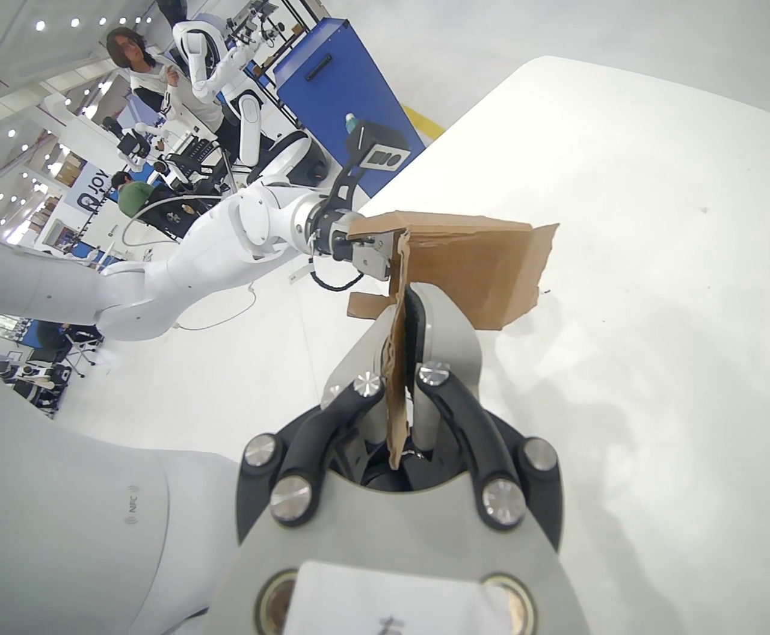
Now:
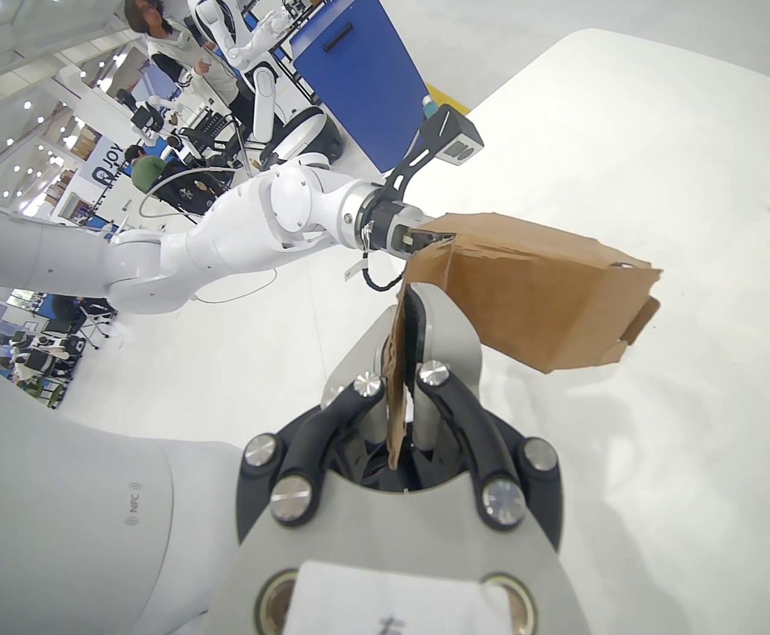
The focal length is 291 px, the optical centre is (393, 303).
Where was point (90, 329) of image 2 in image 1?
[76, 357]
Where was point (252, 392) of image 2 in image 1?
[243, 413]
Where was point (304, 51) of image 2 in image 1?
[287, 79]
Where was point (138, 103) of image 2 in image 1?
[124, 130]
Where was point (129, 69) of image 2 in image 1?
[114, 96]
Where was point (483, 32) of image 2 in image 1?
[457, 58]
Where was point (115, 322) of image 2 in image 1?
[101, 348]
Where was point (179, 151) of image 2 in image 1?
[166, 176]
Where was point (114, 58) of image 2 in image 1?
[99, 85]
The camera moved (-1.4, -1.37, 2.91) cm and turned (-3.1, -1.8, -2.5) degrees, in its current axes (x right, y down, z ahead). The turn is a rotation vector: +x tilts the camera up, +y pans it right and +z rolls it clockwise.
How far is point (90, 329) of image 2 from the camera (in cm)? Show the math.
Match in image 1: (76, 357)
Lens distortion: too large to triangulate
Depth by eye ~ 387.3 cm
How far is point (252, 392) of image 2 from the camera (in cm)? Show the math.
Match in image 1: (243, 413)
Lens distortion: small
With the camera's turn undone = (243, 413) rotated by (3.1, 1.8, 2.5) degrees = (253, 388)
Parallax in y = 388 - 392 = -4 px, too small to triangulate
Depth by eye ~ 158.2 cm
